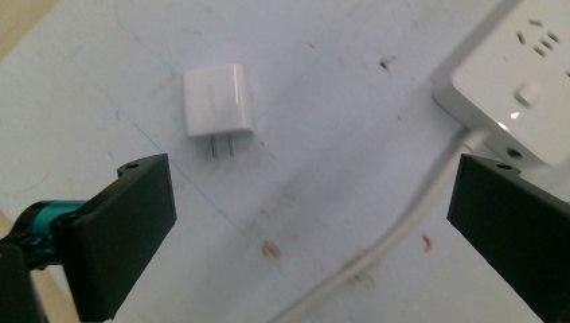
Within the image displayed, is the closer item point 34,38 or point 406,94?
point 406,94

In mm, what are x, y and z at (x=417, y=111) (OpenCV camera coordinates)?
(100, -37, 217)

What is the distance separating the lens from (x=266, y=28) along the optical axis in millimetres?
235

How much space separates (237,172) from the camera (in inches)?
8.79

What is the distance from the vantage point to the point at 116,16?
0.248 meters

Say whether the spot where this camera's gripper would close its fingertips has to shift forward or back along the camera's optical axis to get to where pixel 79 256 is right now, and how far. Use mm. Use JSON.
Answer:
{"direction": "back", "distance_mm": 54}

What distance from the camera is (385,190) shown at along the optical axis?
0.212 metres

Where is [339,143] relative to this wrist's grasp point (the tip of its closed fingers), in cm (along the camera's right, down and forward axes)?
(3.1, -2.0, 10.6)

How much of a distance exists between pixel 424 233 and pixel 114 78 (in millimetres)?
271

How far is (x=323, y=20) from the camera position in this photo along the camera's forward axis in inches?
9.11

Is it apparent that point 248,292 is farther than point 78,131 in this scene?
No

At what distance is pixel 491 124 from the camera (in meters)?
0.187

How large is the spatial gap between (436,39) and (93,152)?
0.937 feet

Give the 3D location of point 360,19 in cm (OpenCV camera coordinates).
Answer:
(6.1, -11.2, 22.9)

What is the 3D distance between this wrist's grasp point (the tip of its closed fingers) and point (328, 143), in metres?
0.111

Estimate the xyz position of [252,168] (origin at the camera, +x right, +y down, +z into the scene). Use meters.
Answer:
(-0.024, 0.006, 0.223)

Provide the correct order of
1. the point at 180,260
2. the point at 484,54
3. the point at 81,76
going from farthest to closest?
the point at 81,76 > the point at 180,260 > the point at 484,54

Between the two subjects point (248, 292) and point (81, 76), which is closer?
point (248, 292)

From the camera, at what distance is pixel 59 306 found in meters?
0.222

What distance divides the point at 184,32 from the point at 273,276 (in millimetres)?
207

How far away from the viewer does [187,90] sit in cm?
20.4

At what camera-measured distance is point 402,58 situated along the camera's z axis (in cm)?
22.2

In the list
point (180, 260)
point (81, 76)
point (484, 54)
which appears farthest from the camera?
point (81, 76)

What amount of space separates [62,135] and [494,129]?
0.325 meters

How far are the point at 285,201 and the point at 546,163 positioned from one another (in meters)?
0.168

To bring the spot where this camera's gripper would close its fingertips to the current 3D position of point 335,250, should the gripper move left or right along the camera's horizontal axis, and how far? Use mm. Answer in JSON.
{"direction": "right", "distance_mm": 27}

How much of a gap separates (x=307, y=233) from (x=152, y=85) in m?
0.171
